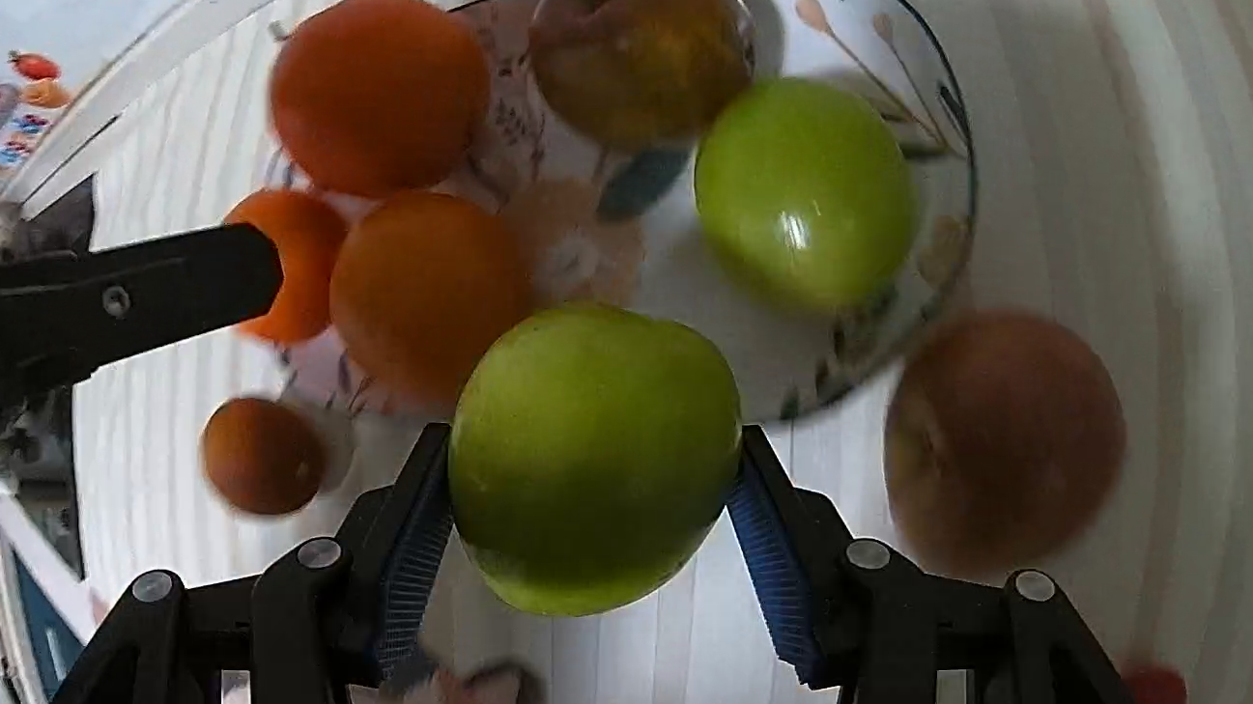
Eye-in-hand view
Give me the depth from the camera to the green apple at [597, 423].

About 8.6 cm.

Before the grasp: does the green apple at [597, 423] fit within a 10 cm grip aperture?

Yep.

